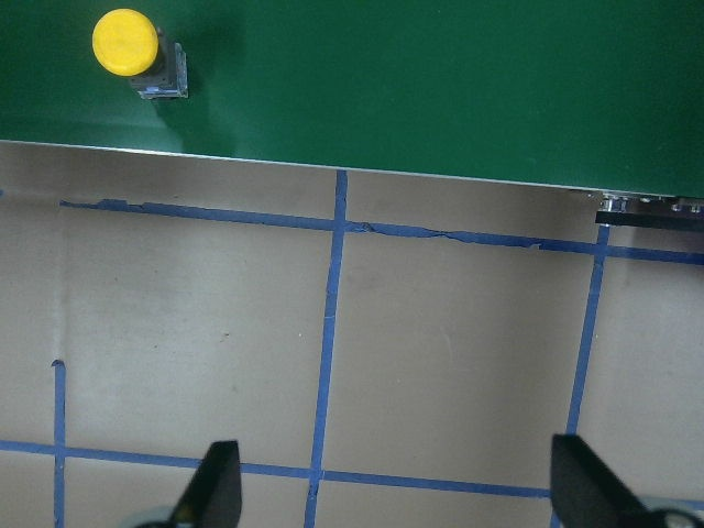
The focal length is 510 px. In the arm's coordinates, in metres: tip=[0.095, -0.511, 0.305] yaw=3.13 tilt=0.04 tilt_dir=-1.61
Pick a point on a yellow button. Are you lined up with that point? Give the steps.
Yellow button: pixel (125, 41)
Spot straight below the gripper: (368, 303)
Gap right in the image ≈ -0.148 m
Gap up in the image ≈ 0.187 m
Image right, in the arm's axes = (cos(yaw), sin(yaw)) = (cos(3.13), sin(3.13)) = (-1.000, 0.012)
Image up, in the arm's axes = (-sin(yaw), cos(yaw)) = (-0.012, -1.000)
Move = gap right * image right + gap up * image up = -0.148 * (-1.000, 0.012) + 0.187 * (-0.012, -1.000) = (0.146, -0.189) m
Goal = tip + move = (0.095, -0.511) + (0.146, -0.189) = (0.241, -0.700) m
Distance to move = sqrt(0.146^2 + (-0.189)^2) = 0.239 m
Lined up (within 0.02 m)? 0.239 >= 0.02, so no
